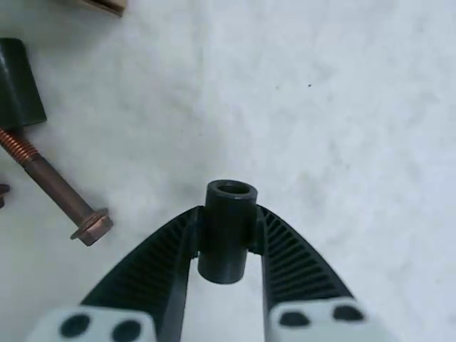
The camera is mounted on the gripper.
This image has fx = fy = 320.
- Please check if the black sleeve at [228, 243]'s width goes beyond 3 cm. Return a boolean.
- False
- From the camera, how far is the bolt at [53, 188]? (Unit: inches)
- Approx. 5.5 in.
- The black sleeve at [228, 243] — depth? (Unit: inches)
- Approx. 4.6 in.
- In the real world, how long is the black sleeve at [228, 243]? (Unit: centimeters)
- Approx. 3.9 cm.
